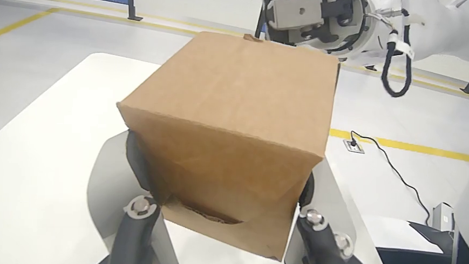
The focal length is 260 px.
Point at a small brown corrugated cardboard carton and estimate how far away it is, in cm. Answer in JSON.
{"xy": [231, 123], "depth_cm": 8.8}
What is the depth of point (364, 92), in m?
2.500
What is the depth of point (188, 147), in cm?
9.7
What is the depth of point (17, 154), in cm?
36.3
